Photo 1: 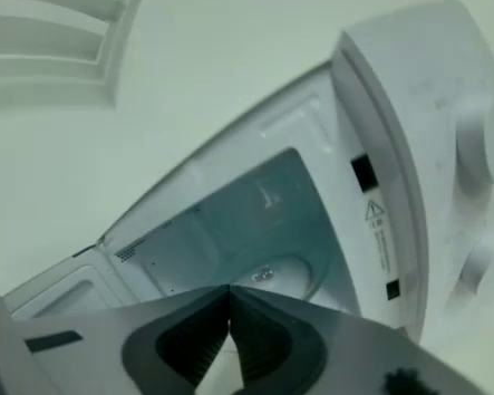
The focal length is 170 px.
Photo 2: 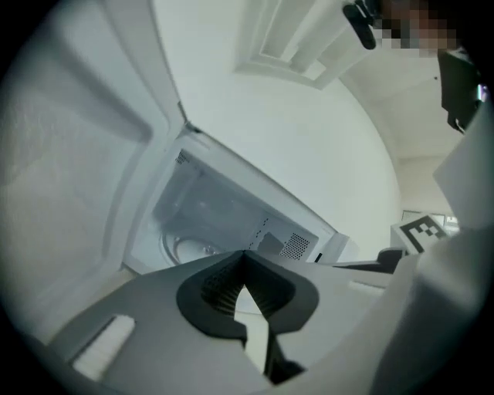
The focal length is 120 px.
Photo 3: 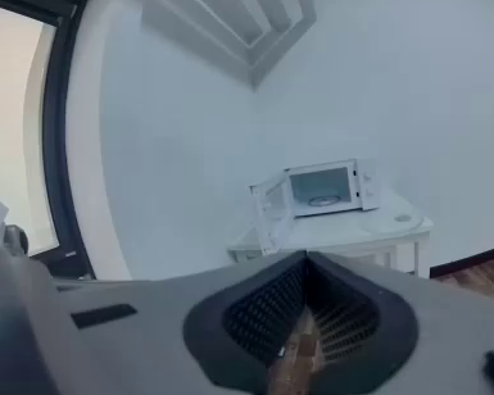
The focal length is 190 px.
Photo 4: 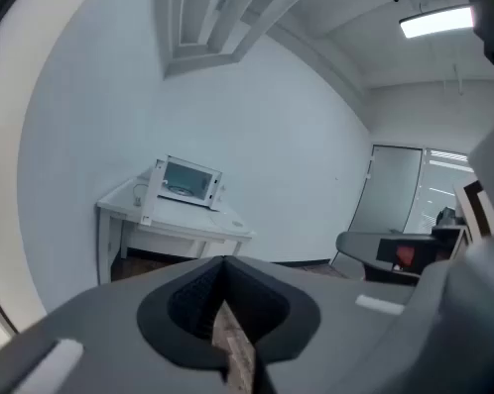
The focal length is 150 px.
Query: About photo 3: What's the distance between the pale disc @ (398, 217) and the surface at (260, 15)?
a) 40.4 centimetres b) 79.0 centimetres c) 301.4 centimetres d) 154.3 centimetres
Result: d) 154.3 centimetres
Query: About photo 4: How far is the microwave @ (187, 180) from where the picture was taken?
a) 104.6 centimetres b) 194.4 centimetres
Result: a) 104.6 centimetres
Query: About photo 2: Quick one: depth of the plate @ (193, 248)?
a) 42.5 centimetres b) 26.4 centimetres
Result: b) 26.4 centimetres
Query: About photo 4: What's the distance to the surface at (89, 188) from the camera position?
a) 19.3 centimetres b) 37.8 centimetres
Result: b) 37.8 centimetres
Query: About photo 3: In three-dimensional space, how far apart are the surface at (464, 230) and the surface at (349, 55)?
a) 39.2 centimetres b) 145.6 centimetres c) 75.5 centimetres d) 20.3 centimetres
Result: b) 145.6 centimetres
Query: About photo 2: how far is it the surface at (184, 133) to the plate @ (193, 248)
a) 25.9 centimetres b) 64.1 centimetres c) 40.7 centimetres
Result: a) 25.9 centimetres
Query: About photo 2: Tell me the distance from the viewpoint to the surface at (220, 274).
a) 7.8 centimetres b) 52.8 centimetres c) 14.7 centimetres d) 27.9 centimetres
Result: a) 7.8 centimetres
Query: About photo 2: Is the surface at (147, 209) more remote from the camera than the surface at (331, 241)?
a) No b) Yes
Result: a) No
